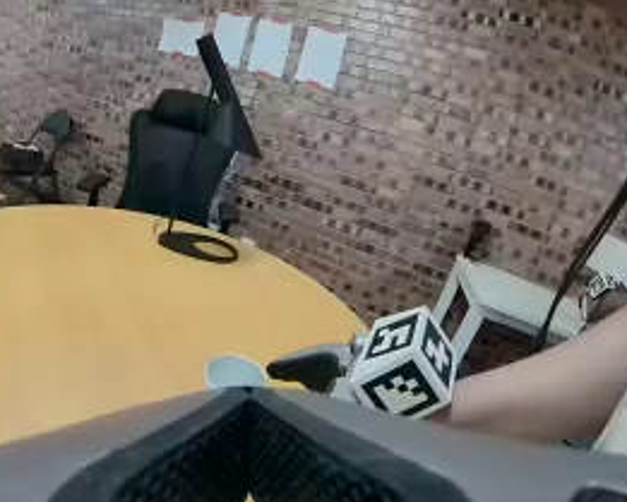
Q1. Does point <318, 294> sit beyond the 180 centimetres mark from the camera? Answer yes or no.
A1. no

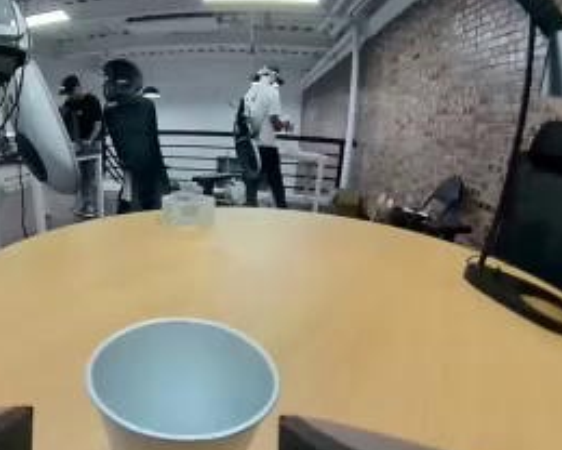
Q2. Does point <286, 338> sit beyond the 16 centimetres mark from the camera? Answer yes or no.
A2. yes

